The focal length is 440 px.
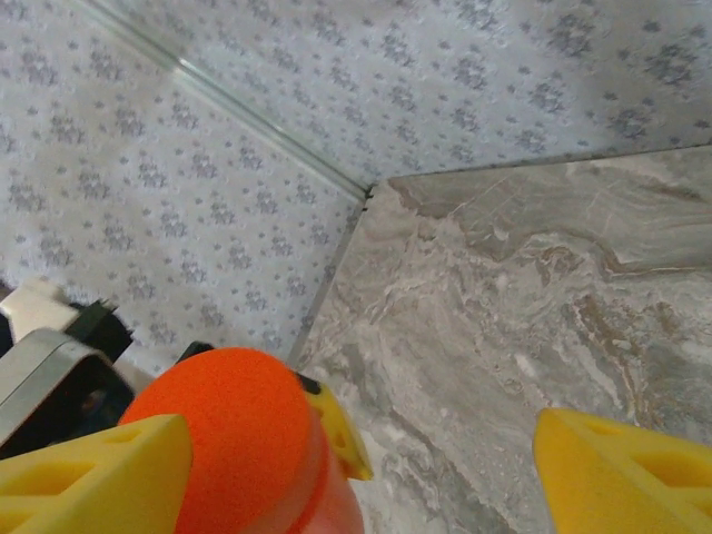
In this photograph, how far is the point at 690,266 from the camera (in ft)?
1.25

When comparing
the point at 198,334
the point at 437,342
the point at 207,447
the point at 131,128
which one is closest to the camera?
the point at 207,447

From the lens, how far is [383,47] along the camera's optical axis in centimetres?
49.6

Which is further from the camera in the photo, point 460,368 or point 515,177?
point 515,177

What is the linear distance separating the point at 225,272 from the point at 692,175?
2.258ft

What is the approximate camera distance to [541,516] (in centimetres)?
38.6

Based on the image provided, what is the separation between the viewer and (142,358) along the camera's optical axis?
0.73 metres

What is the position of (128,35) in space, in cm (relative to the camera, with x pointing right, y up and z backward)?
(-35.8, 36.3, -67.2)

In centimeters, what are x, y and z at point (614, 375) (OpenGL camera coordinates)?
(23.3, -9.8, -39.0)

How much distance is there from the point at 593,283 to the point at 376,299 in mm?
340

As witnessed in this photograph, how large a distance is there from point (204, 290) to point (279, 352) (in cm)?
19.7

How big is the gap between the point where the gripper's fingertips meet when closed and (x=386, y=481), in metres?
0.50

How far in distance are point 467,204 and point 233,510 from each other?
59.6 cm

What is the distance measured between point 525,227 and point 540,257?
2.07 inches

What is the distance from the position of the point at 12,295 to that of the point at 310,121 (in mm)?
649

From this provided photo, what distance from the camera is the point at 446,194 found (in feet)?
2.24

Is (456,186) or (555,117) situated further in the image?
(456,186)

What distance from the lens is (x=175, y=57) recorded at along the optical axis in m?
0.70

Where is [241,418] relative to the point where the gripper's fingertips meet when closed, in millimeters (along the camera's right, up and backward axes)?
(-29, -1, -11)

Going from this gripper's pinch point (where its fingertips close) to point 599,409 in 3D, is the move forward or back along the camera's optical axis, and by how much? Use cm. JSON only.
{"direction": "forward", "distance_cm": 29.4}

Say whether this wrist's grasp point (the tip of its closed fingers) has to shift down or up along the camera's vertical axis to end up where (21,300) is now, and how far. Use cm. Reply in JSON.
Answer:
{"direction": "up", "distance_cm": 2.3}

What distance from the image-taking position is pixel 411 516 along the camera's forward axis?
48.6 cm

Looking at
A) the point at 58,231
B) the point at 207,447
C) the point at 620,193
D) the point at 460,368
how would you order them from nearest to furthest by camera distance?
the point at 207,447, the point at 620,193, the point at 460,368, the point at 58,231

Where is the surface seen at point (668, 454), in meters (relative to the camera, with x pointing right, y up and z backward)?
(0.051, -0.031, -0.070)

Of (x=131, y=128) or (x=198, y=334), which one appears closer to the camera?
(x=131, y=128)

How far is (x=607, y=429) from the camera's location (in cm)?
7.8

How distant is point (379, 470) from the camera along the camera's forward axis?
1.799 feet
